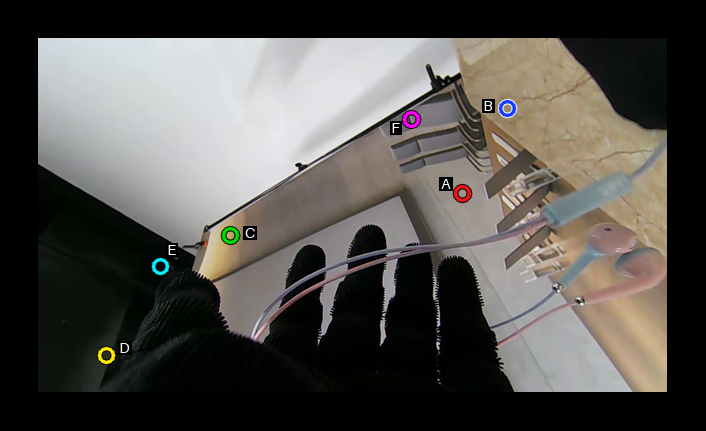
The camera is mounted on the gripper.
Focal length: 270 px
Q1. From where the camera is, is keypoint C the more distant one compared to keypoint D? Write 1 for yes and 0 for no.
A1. 0

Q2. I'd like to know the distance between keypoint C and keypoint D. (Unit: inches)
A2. 53.4

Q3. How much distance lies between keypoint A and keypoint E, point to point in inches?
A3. 94.4

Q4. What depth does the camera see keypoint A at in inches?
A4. 26.7

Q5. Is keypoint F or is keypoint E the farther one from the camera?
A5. keypoint E

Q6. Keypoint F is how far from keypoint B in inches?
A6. 13.8

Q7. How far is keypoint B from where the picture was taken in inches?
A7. 23.4

